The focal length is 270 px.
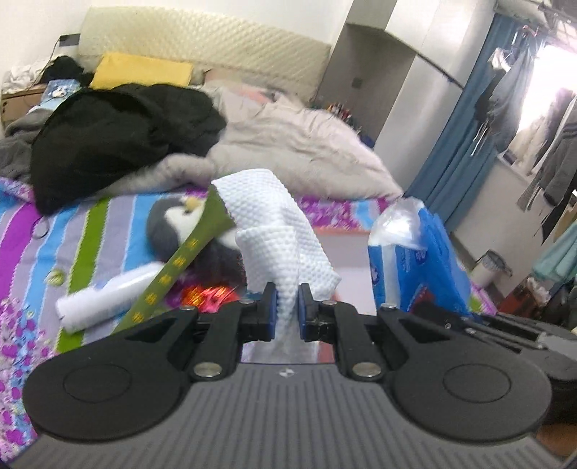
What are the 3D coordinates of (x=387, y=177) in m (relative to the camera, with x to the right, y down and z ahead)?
(0.469, -0.234, 1.197)

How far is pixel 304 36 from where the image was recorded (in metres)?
1.62

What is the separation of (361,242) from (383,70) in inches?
73.63

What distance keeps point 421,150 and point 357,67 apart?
3.114ft

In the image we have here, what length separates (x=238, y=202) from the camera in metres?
0.16

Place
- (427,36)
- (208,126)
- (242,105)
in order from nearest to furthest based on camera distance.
(208,126), (242,105), (427,36)

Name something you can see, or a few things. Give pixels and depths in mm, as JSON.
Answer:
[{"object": "green plush stick", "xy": [188, 260], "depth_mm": 413}]

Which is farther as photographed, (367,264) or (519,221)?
(519,221)

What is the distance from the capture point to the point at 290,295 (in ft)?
0.45

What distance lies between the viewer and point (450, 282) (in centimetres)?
16.9

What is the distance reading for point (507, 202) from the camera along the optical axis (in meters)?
1.73

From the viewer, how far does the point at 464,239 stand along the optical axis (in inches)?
85.20

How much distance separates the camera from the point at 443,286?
173 mm

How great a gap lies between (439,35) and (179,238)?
216.7 cm

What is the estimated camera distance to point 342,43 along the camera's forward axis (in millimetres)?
1731

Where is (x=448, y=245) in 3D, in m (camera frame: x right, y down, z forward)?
(0.125, 0.014, 0.182)

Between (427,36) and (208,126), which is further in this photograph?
(427,36)

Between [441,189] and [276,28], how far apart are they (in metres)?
1.95
